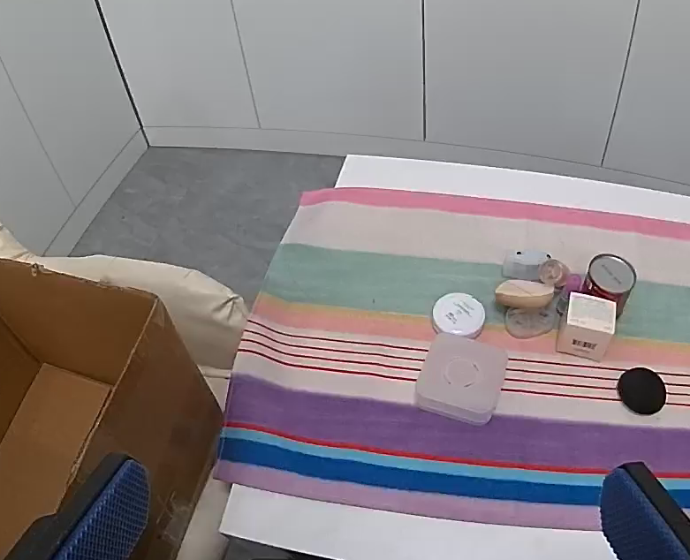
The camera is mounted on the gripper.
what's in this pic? A wrist-camera view of a table with a striped cloth, a few small containers and a black disc on it, and an open cardboard box to the left.
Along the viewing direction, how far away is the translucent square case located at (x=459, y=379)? 50.4 centimetres
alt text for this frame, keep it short Small items on a striped cloth
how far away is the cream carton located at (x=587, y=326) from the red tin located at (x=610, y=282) 6.1 centimetres
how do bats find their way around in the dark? Most of them use echolocation, making calls and listening for the echoes.
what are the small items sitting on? a striped cloth over a white table
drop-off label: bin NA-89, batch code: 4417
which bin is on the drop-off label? bin NA-89
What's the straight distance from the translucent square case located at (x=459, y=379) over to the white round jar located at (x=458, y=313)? 8.9 centimetres
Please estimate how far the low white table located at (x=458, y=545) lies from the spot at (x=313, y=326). 28.0 centimetres
